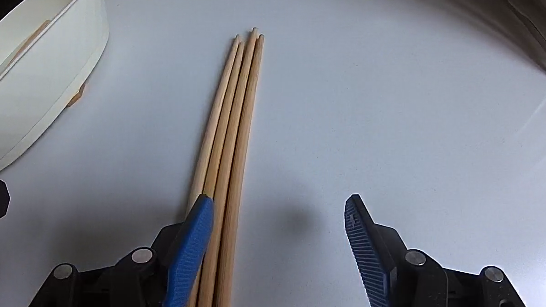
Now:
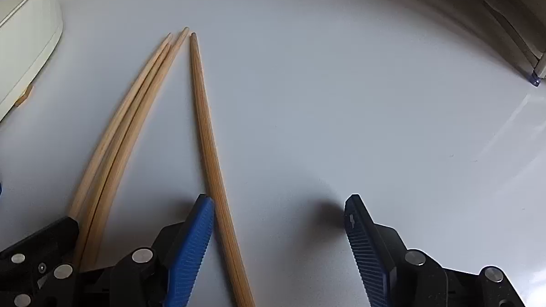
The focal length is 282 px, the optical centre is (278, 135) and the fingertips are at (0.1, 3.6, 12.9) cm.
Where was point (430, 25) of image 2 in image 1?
[463, 27]
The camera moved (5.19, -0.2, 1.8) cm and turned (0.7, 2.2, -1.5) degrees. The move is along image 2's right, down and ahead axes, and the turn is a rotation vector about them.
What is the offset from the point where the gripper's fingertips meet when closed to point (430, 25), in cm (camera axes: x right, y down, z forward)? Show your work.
In image 1: (463, 27)
Lens distortion: too large to triangulate
Depth by eye ~ 21.5 cm
Right of the camera ~ 13.8 cm
Down from the camera ~ -10.0 cm
From the fingertips = (right, down, depth) - fingertips = (13.8, -10.0, 21.5) - (0.1, 3.6, 12.9) = (13.7, -13.6, 8.6) cm
Between the fingers? no
